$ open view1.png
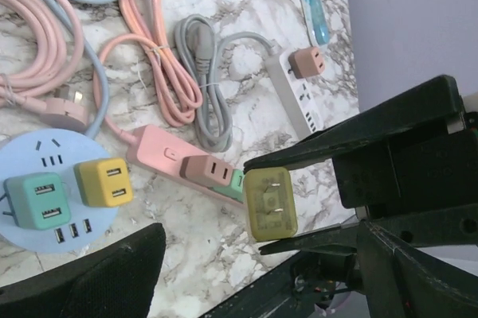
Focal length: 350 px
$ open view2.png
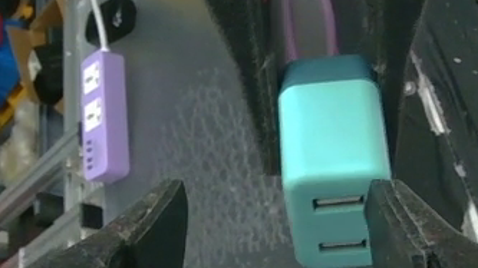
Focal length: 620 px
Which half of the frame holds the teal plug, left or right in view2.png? right
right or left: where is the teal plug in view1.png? left
